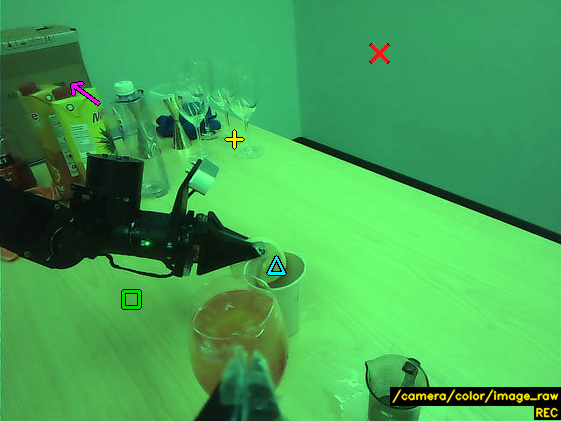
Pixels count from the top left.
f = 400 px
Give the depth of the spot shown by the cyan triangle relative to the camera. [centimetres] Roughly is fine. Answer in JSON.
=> {"result_cm": 50}
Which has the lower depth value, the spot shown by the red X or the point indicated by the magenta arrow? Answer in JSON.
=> {"result": "point indicated by the magenta arrow"}
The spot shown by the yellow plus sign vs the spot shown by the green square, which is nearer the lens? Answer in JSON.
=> {"result": "spot shown by the green square"}
